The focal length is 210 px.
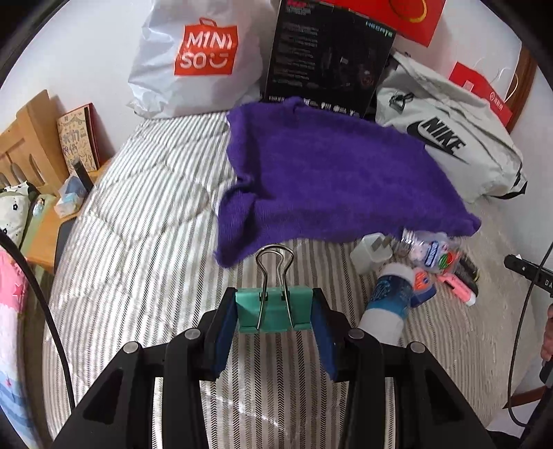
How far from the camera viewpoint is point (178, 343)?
0.066 metres

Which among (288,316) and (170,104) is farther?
(170,104)

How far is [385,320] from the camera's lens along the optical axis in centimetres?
13.0

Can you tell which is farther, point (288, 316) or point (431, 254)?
point (431, 254)

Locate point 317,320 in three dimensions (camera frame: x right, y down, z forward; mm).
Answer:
(21, 38, 94)

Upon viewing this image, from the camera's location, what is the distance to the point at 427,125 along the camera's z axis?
0.283 metres

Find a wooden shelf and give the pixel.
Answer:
(31, 144)

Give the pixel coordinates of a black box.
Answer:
[328, 55]

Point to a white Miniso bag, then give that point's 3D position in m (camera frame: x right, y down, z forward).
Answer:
(197, 65), at (-0.108, -0.247, 0.210)

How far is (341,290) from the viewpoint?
0.175 metres

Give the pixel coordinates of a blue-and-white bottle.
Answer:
(387, 307)

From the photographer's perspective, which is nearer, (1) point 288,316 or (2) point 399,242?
(1) point 288,316

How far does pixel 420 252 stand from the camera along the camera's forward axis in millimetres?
179

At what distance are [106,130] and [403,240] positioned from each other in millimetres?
744

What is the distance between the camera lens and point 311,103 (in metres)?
0.348

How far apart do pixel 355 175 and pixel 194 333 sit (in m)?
0.259

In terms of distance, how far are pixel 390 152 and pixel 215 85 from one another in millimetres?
312

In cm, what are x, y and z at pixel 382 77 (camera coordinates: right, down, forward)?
(22.0, -32.8, 29.0)

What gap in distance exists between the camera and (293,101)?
277 mm

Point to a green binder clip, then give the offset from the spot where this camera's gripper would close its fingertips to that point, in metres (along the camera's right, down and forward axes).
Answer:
(272,312), offset (0.000, 0.006, -0.018)

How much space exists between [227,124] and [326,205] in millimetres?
230

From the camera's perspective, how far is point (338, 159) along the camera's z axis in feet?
0.882

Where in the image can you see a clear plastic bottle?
(429, 246)
